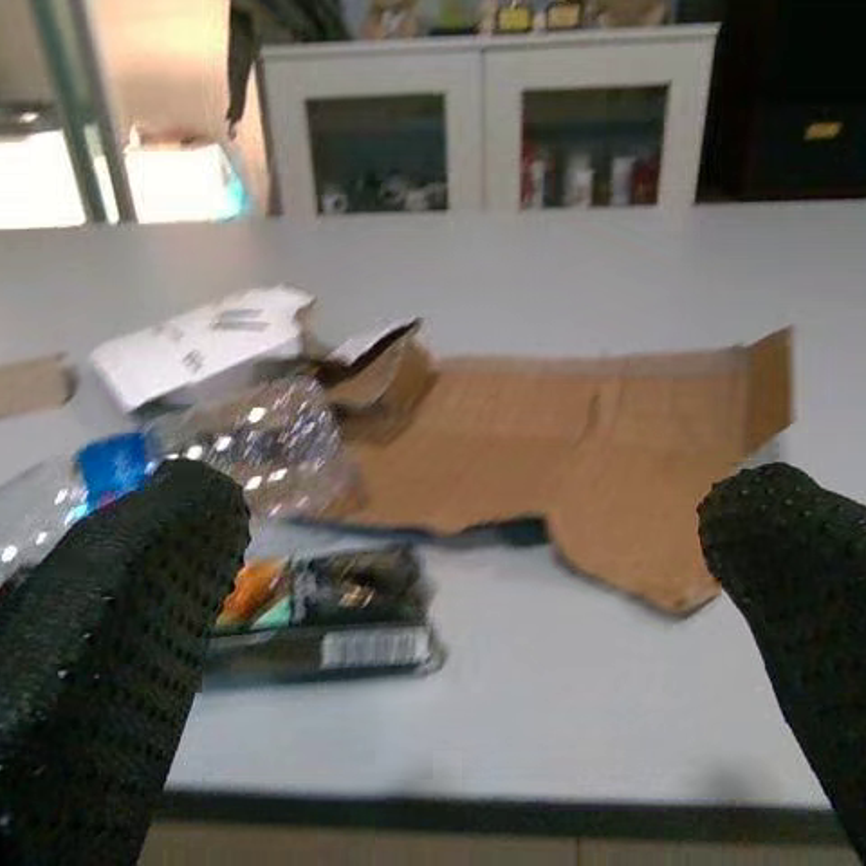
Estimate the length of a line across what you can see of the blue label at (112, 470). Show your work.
Real size ≈ 2.1 cm
Opposite edges: (84, 477), (149, 462)
Size in pixels = sqrt((149 - 84)^2 + (477 - 462)^2) = 67 px
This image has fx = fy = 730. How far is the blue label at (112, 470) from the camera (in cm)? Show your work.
Depth = focal length * real size / size in pixels = 730 * 2.1 / 67 = 22.9 cm
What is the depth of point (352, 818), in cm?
18.3
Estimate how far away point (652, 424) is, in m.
0.315
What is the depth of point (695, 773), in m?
0.180
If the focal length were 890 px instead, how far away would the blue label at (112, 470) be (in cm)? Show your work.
Depth = focal length * real size / size in pixels = 890 * 2.1 / 67 = 27.9 cm
